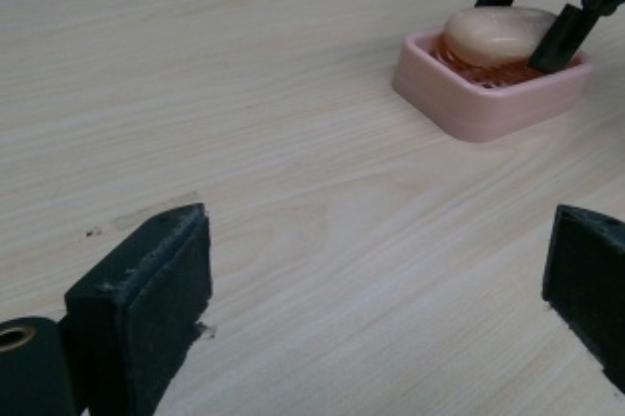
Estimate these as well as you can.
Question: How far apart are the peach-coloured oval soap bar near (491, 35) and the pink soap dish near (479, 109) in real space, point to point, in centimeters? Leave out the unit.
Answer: 5.3

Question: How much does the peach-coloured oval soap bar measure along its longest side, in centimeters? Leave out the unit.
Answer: 6.0

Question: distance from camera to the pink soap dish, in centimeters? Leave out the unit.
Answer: 25.6

